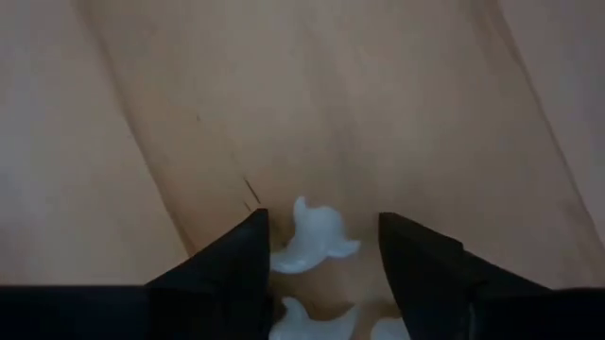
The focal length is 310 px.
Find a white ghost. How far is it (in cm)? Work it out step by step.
Position in the image: (318, 242)
Edges: (306, 269), (333, 210)
Size in pixels = sqrt((333 - 306)^2 + (269 - 210)^2) = 65 px
Real size ≈ 2.3 cm
Distance from the camera = focal length * real size / size in pixels = 310 * 2.3 / 65 = 11.0 cm
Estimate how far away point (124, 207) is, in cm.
11.0
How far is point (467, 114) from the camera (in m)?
0.11
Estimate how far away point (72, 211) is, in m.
0.11
